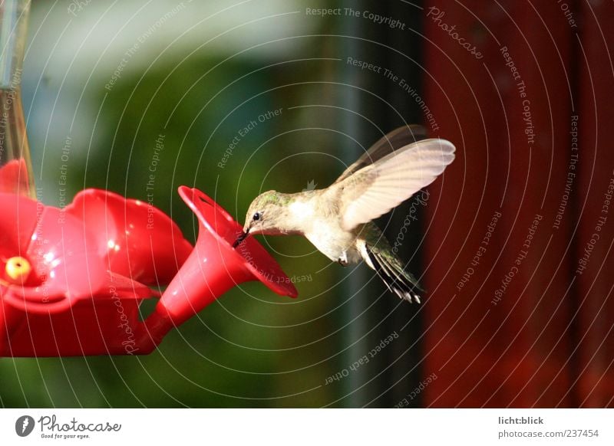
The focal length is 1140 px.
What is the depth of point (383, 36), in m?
0.547
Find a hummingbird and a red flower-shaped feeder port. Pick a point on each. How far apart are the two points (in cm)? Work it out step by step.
Hummingbird: at (358, 205), depth: about 38.9 cm
Red flower-shaped feeder port: at (214, 266), depth: about 37.6 cm
Difference across the image: about 5.2 cm
Depth difference = 38.9 - 37.6 = 1.3 cm
Distance = sqrt(difference across the image^2 + depth difference^2) = sqrt(5.2^2 + 1.3^2) = 5.4 cm
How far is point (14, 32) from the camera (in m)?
0.411
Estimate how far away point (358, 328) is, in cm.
56.4
